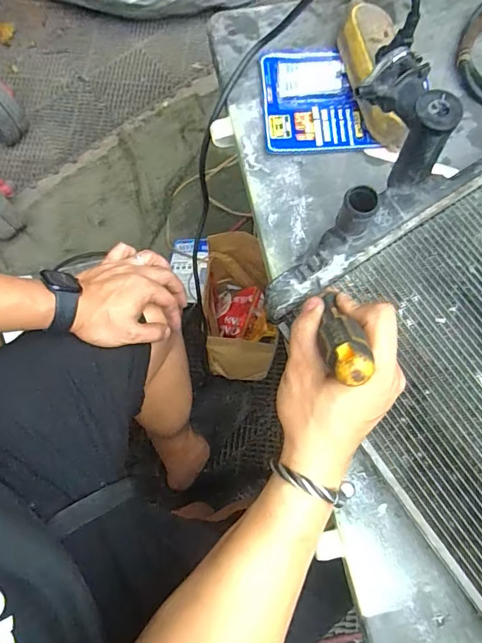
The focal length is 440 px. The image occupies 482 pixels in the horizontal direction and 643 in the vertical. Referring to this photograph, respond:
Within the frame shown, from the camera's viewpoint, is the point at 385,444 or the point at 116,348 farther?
the point at 116,348

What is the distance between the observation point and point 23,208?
4.085 ft

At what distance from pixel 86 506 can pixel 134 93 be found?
1.277m

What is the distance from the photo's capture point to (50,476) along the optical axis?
1.468ft

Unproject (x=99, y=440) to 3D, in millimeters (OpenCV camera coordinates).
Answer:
(-154, 133, 477)

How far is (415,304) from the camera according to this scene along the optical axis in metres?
0.393

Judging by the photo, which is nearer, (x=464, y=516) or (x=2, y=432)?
(x=464, y=516)

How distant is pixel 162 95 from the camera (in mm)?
1379

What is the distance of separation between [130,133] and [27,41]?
0.451 metres

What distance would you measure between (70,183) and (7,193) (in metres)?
0.169

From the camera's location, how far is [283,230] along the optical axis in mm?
472

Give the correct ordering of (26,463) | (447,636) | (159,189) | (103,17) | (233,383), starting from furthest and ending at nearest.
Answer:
(103,17) → (159,189) → (233,383) → (26,463) → (447,636)

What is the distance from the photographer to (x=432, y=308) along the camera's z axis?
1.284 ft

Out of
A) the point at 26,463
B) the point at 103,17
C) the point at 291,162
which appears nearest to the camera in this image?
the point at 26,463

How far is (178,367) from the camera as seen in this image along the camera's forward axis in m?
0.662

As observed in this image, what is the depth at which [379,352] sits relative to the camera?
28.8 cm

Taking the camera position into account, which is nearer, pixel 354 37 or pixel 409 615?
pixel 409 615

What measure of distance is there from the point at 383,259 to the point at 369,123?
0.171 metres

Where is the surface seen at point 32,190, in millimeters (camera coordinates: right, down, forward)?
(-563, -344, 1261)

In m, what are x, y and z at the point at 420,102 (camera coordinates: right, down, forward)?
(0.139, -0.166, 0.350)

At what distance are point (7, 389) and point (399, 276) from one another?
0.421 metres

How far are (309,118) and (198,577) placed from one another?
1.548ft

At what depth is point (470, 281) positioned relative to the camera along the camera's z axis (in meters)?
0.398
